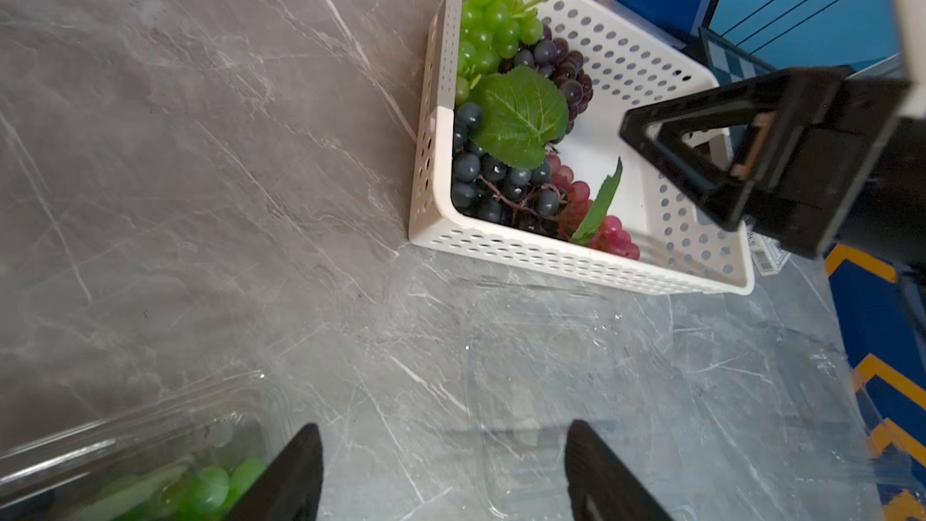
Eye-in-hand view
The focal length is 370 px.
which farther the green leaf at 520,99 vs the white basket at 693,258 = the white basket
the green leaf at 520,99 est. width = 6.4 cm
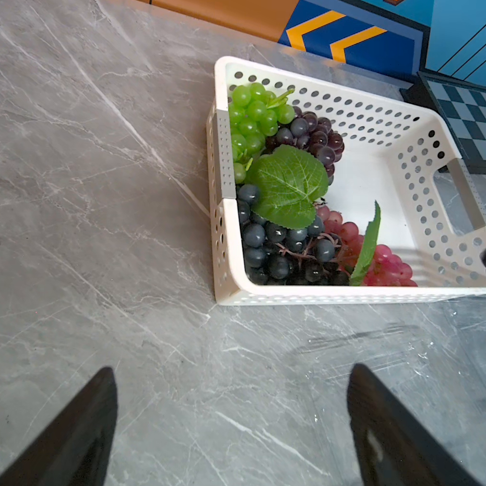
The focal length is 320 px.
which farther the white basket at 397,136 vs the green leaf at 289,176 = the white basket
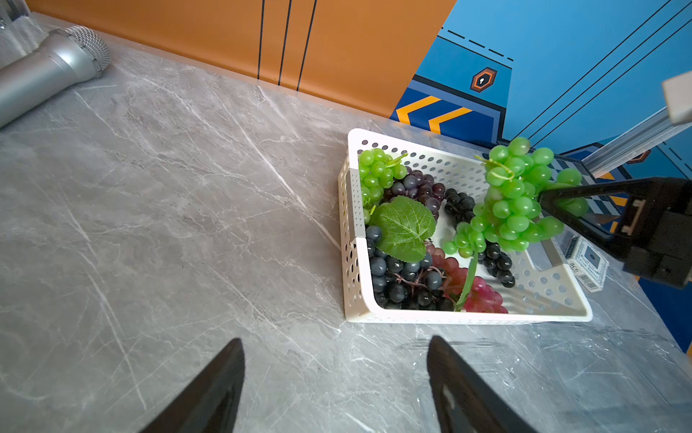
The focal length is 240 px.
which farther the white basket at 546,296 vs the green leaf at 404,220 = the white basket
